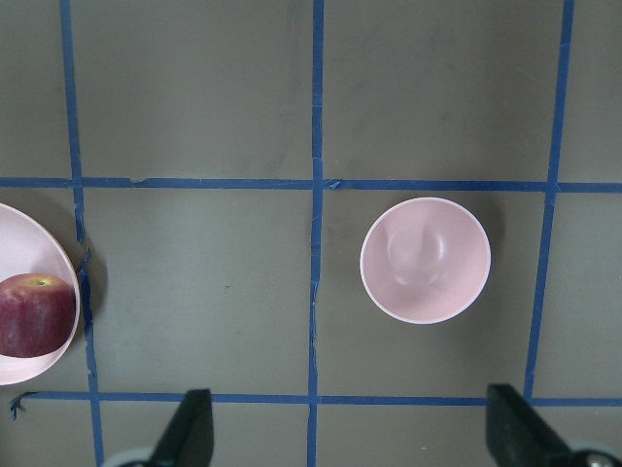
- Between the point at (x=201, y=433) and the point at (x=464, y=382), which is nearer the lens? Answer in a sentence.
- Pretty sure it's the point at (x=201, y=433).
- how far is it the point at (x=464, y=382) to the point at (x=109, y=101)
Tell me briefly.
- Straight line: 46.4 cm.
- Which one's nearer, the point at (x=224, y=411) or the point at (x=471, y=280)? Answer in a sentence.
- The point at (x=471, y=280) is nearer the lens.
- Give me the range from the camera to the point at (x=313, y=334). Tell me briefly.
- Approximately 47.7 cm.
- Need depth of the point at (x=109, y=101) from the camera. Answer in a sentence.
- Its depth is about 43.6 cm.
